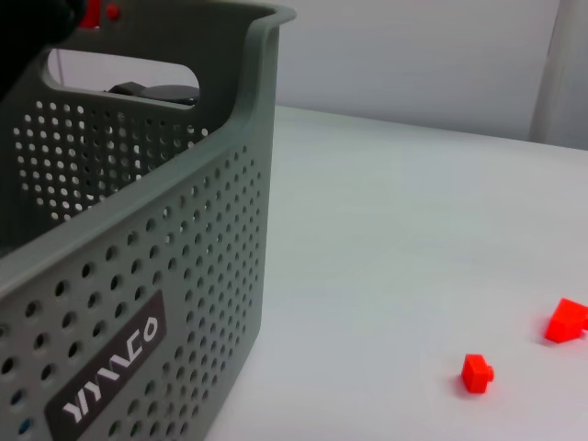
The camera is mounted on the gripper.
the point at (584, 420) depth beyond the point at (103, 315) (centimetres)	13.9
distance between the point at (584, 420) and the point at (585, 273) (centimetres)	17.0
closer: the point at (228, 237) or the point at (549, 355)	point at (228, 237)
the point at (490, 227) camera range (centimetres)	50.5
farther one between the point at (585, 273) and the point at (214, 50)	point at (585, 273)
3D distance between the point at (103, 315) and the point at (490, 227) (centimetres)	41.4
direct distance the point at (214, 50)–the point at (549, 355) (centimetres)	27.4
